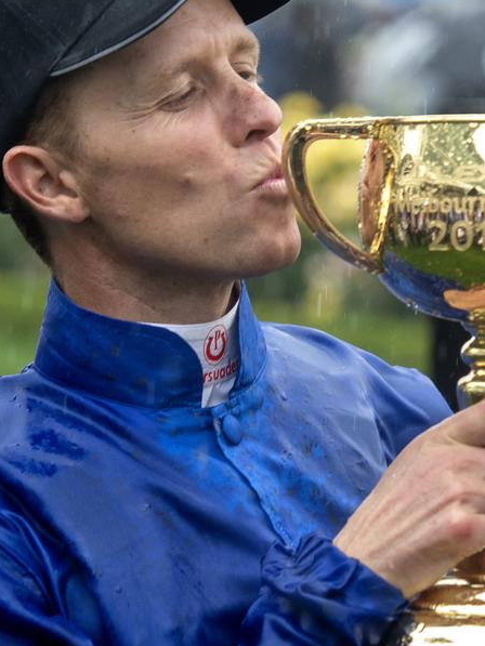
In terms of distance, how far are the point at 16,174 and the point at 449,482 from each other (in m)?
0.99

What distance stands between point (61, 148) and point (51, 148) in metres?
0.02

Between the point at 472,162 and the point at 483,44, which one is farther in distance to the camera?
the point at 483,44

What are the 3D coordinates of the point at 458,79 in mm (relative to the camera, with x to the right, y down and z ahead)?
(1054, -1189, 19475)

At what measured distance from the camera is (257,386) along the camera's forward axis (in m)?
5.22

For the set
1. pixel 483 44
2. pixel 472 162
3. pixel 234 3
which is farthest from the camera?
pixel 483 44

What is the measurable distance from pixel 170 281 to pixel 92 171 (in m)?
0.17

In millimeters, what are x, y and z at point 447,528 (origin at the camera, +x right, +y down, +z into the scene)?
(222, 222, 4306)

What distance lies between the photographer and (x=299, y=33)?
26.2m

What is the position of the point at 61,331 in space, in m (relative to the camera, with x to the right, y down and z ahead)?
(-0.23, 0.01, 5.06)

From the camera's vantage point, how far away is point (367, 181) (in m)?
4.62

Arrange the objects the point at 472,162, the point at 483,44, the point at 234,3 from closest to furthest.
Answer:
the point at 472,162, the point at 234,3, the point at 483,44

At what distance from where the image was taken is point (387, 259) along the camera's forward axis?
4574 mm

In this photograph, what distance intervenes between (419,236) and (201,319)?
694 mm

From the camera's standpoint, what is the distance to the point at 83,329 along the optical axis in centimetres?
501

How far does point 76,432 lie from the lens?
4.91 m

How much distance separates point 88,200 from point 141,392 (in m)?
0.26

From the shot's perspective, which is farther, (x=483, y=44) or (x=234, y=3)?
(x=483, y=44)

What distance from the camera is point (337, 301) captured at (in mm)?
23515

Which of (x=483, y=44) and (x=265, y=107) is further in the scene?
(x=483, y=44)

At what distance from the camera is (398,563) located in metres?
4.36

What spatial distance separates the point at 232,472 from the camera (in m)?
4.96

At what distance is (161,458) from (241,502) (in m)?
0.11
